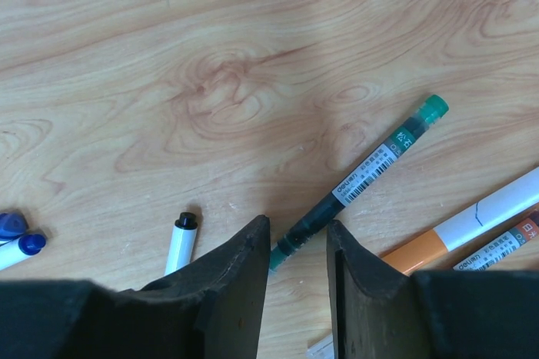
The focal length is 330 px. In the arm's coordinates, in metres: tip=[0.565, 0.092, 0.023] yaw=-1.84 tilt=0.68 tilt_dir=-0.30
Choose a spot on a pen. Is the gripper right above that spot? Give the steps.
Pen: pixel (432, 111)
Going straight down, the gripper lands at: (297, 222)
Gap right in the picture ≈ 0.056 m
Gap up in the picture ≈ 0.049 m
Picture right, in the arm's axes = (cos(yaw), sin(yaw)) = (cos(-1.84), sin(-1.84)) = (-0.266, -0.964)
Picture up, in the arm's axes = (-sin(yaw), cos(yaw)) = (0.964, -0.266)
Move = gap right * picture right + gap up * picture up = 0.056 * (-0.266, -0.964) + 0.049 * (0.964, -0.266) = (0.032, -0.067) m
Goal = tip + move = (0.565, 0.092) + (0.032, -0.067) = (0.597, 0.025) m
Distance to move = sqrt(0.032^2 + (-0.067)^2) = 0.074 m
Lined up (within 0.02 m)? 0.074 >= 0.02, so no
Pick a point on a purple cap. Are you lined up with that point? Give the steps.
Purple cap: pixel (31, 242)
Going straight down, the gripper lands at: (297, 222)
Gap right in the picture ≈ -0.118 m
Gap up in the picture ≈ -0.006 m
Picture right, in the arm's axes = (cos(yaw), sin(yaw)) = (cos(-1.84), sin(-1.84)) = (-0.266, -0.964)
Picture up, in the arm's axes = (-sin(yaw), cos(yaw)) = (0.964, -0.266)
Move = gap right * picture right + gap up * picture up = -0.118 * (-0.266, -0.964) + (-0.006) * (0.964, -0.266) = (0.026, 0.115) m
Goal = tip + move = (0.565, 0.092) + (0.026, 0.115) = (0.591, 0.207) m
Distance to move = sqrt(0.026^2 + 0.115^2) = 0.118 m
Lined up (within 0.02 m)? 0.118 >= 0.02, so no
